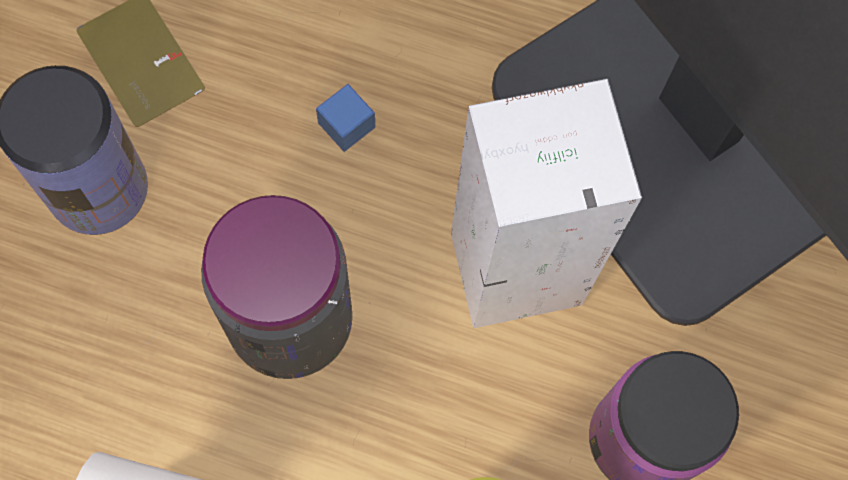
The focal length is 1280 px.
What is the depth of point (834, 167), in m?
0.69
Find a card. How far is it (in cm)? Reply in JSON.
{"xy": [140, 60], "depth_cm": 86.6}
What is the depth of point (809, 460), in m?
0.80
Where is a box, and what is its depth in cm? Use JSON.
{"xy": [540, 200], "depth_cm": 62.1}
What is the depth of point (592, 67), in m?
0.86
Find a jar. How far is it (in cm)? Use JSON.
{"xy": [278, 285], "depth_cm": 68.4}
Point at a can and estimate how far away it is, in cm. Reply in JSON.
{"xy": [72, 149], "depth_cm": 71.6}
